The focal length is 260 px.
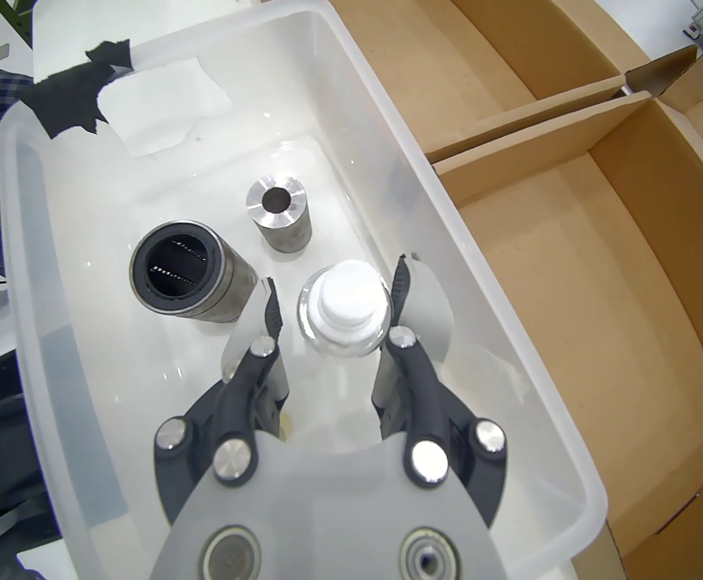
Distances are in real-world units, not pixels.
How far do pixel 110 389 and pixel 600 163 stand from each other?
45.6cm

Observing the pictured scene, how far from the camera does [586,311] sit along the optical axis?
0.660 ft

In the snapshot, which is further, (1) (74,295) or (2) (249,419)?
(1) (74,295)

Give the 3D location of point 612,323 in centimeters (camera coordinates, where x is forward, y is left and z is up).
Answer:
(20.0, -22.1, -3.6)

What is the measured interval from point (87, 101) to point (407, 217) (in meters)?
0.194

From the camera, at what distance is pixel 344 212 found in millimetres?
217

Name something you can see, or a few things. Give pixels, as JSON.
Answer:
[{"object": "clear bin", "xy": [391, 112]}]

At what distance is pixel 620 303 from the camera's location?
0.203 meters

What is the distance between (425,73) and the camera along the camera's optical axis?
0.249 m

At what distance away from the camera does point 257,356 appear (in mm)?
85

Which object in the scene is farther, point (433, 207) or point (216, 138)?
point (216, 138)

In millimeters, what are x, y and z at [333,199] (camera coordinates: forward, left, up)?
(219, 8, 66)

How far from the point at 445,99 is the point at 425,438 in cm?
28.7

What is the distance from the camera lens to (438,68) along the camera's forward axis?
0.251m

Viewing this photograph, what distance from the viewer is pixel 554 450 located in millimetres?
100

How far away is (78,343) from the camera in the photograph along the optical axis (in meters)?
0.188

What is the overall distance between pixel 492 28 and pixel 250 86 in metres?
0.267

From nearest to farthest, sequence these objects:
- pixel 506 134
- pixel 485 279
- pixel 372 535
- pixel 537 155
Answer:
1. pixel 372 535
2. pixel 485 279
3. pixel 506 134
4. pixel 537 155
